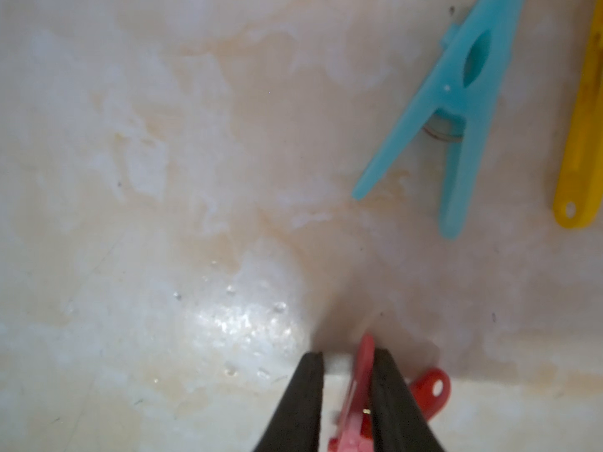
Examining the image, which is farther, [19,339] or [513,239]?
[19,339]

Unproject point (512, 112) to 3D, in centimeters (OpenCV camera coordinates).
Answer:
(5.8, -2.9, 6.9)

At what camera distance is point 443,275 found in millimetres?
84

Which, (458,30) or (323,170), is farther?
(323,170)

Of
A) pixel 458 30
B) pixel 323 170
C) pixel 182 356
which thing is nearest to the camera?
pixel 458 30

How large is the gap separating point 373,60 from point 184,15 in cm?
5.4

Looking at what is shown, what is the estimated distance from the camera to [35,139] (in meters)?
0.100

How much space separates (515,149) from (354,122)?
47 millimetres

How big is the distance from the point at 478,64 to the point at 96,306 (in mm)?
140

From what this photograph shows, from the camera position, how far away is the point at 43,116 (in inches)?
3.84

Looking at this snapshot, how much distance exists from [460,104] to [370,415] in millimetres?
92

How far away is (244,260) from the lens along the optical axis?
97 mm

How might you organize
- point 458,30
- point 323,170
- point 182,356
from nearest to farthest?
point 458,30
point 323,170
point 182,356

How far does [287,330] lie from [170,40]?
90mm

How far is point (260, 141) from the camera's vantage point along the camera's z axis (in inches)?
3.37

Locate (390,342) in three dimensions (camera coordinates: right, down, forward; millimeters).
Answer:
(31, 37, 93)

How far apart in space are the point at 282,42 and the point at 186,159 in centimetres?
4.3

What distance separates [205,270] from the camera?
10.0 centimetres

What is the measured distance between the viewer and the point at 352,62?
75 millimetres

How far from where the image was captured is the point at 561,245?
74mm

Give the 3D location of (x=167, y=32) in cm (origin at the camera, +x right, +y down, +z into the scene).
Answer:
(-3.7, -5.1, 8.3)

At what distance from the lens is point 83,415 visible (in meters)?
0.128
